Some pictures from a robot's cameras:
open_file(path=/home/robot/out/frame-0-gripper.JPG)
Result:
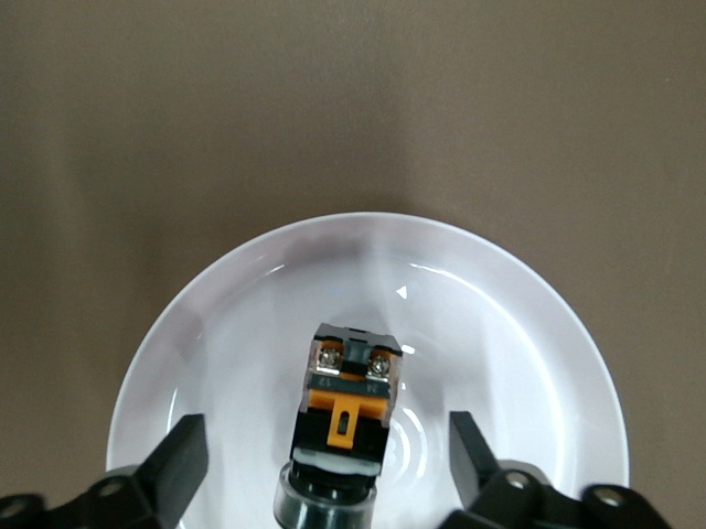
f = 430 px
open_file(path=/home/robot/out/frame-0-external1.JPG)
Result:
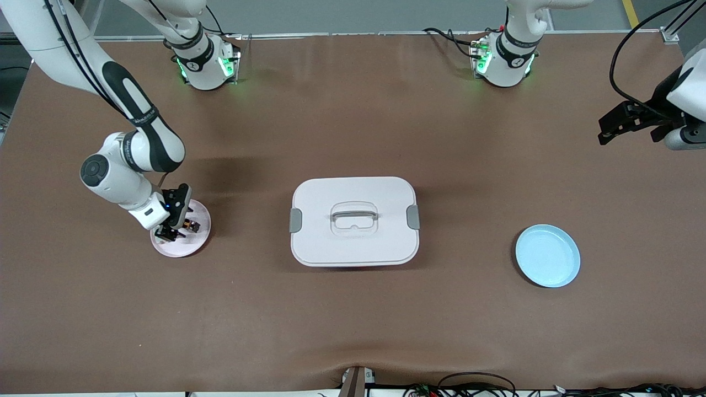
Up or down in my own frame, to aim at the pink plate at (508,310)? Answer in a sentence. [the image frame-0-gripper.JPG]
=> It has to go up to point at the pink plate at (508,310).
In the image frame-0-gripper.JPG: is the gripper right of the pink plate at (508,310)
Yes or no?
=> no
